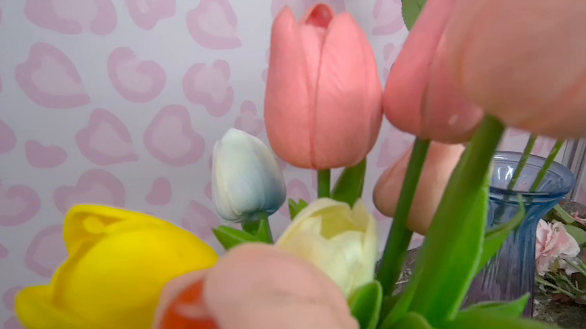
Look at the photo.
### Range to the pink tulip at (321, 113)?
The camera is 87 mm from the pink tulip at (321, 113).

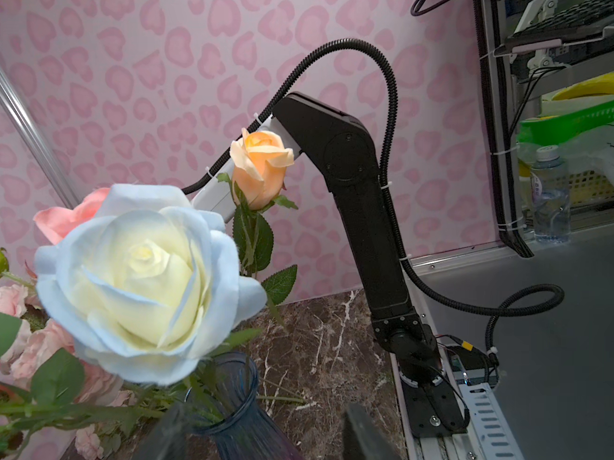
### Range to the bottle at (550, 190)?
The camera is 603 mm from the bottle at (550, 190).

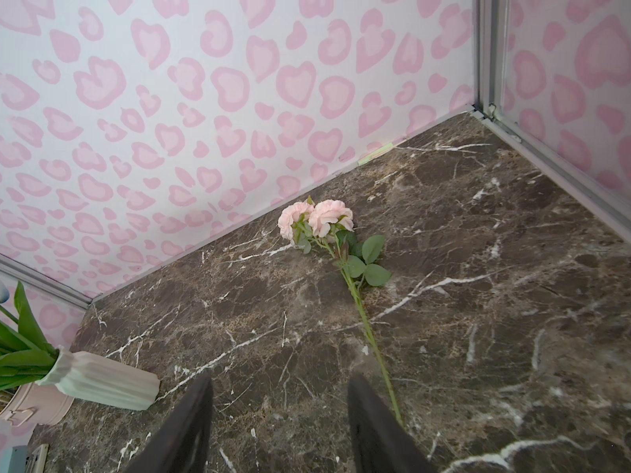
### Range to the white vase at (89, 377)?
The camera is 408 mm from the white vase at (89, 377).

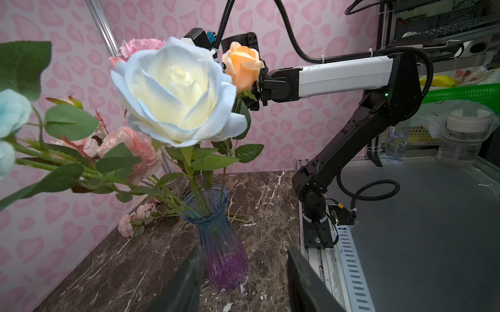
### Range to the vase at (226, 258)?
The camera is 384 mm from the vase at (226, 258).

